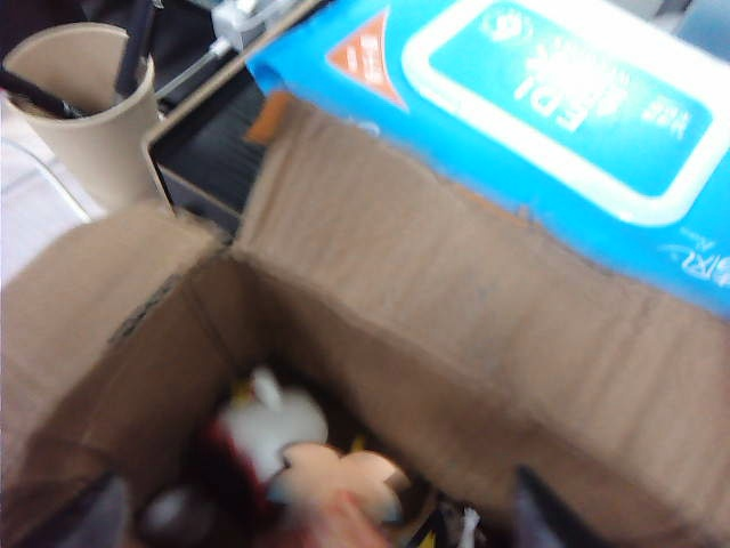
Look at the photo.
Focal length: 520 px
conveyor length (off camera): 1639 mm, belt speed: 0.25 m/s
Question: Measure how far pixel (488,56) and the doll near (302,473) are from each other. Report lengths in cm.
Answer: 18.3

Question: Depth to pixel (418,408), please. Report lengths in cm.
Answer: 19.5

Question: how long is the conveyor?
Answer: 1639 mm

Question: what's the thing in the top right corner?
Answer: It's a blue pack of wipes with a white-rimmed lid.

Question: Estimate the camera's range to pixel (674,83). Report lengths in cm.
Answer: 19.5

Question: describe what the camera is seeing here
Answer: A blurry view into an open cardboard box with some small colorful toy-like items inside, with a blue wipes pack behind it and a beige cup holding dark pen-like items at the upper left.

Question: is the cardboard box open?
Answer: Yes, it's open.

